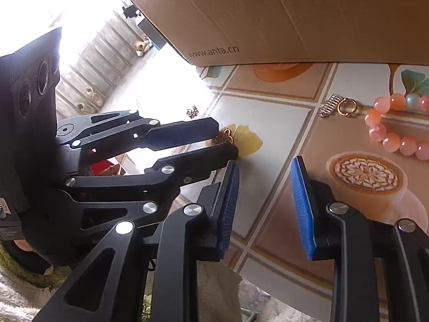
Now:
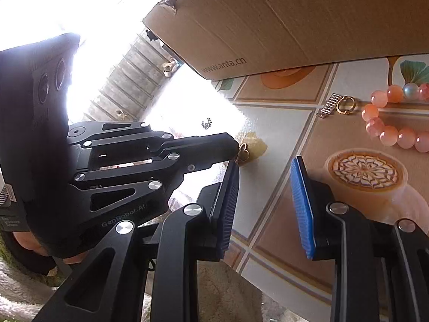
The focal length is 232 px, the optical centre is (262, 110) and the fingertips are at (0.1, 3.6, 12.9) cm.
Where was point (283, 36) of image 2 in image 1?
[288, 30]
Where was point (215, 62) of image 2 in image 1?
[204, 47]
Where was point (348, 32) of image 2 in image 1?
[358, 36]
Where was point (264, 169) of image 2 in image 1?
[260, 165]
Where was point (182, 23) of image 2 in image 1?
[176, 4]
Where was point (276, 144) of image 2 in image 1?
[273, 141]
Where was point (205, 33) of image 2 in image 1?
[201, 17]
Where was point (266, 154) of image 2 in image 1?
[262, 149]
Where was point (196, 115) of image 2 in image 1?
[180, 102]
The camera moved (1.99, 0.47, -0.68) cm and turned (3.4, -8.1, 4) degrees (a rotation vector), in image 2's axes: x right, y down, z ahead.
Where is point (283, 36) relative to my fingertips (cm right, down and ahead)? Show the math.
Match in image 1: (288, 30)
Lens distortion: small
Without the rotation = (288, 30) rotated by (-3.4, 8.1, -4) degrees = (316, 41)
Parallax in x = 316 − 283 = 33 px
Pixels from centre = 316 − 262 = 54 px
Depth = (focal length × move right − pixels from centre × move ahead) / parallax = (232 × 1.99 − 54 × (-0.68)) / 33 = (461.68 − (-36.72)) / 33 = 498.4 / 33 = 15.1 cm
Right of the camera ≈ 1.4 cm
Down from the camera ≈ -5.0 cm
Offset = (right, down, depth) − fingertips = (1.4, -5.0, 15.1) − (0.1, 3.6, 12.9) = (1.3, -8.6, 2.2) cm
Between the fingers? no
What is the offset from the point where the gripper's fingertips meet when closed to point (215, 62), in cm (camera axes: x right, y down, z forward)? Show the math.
Match in image 1: (204, 47)
Lens distortion: small
Without the rotation = (204, 47) rotated by (-3.4, 8.1, -4) degrees = (235, 66)
Parallax in x = 235 − 215 = 20 px
Pixels from centre = 235 − 262 = -27 px
Depth = (focal length × move right − pixels from centre × move ahead) / parallax = (232 × 1.99 − (-27) × (-0.68)) / 20 = (461.68 − 18.36) / 20 = 443.32 / 20 = 22.2 cm
Right of the camera ≈ -4.7 cm
Down from the camera ≈ -4.8 cm
Offset = (right, down, depth) − fingertips = (-4.7, -4.8, 22.2) − (0.1, 3.6, 12.9) = (-4.8, -8.4, 9.3) cm
Between the fingers? no
